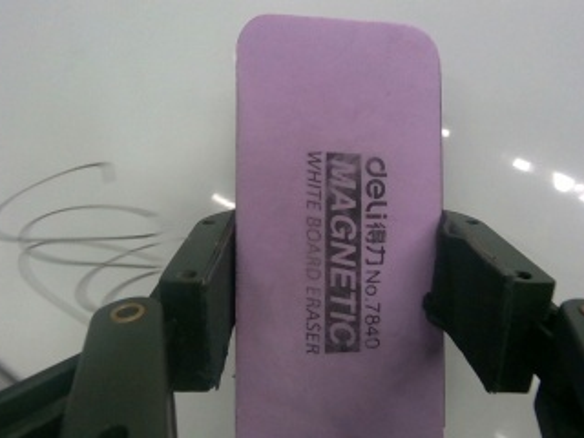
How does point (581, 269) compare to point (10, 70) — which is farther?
point (10, 70)

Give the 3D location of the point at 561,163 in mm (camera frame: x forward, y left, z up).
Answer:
(114, -79, 16)

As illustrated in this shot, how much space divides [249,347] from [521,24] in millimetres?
123

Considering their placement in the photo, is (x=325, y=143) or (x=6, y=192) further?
(x=6, y=192)

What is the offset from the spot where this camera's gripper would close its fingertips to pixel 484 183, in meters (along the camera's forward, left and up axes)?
(0.007, -0.048, 0.017)

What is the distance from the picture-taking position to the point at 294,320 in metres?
0.087

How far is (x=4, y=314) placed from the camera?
0.160m

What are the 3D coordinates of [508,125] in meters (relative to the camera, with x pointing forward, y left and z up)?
(0.119, -0.066, 0.029)

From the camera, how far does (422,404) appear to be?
0.088 metres

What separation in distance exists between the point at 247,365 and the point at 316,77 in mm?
65

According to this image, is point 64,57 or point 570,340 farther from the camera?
point 64,57

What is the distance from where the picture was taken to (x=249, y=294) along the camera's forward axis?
0.087 meters

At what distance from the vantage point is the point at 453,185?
4.81 inches

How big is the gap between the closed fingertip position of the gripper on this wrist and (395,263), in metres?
0.026

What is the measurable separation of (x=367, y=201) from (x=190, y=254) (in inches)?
1.56

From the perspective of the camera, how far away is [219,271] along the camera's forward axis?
0.251 feet

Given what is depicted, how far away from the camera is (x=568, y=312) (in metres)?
0.063

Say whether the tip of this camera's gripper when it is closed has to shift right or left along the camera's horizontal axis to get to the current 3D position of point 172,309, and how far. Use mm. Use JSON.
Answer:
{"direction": "left", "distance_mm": 32}

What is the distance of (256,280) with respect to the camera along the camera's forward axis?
87mm

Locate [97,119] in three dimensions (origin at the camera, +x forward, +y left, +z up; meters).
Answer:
(0.156, 0.076, 0.039)

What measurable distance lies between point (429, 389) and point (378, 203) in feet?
0.143

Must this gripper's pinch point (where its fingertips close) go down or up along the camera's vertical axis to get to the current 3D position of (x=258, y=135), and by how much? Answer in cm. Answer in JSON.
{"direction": "up", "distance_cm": 2.5}

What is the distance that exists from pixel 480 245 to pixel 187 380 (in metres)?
0.062

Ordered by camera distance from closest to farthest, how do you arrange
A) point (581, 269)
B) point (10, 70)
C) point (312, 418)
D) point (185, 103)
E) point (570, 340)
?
point (570, 340) → point (312, 418) → point (581, 269) → point (185, 103) → point (10, 70)

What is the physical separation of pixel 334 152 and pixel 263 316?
0.129ft

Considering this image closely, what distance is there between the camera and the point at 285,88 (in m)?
0.087

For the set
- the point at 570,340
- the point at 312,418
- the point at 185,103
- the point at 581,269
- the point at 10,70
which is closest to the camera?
the point at 570,340
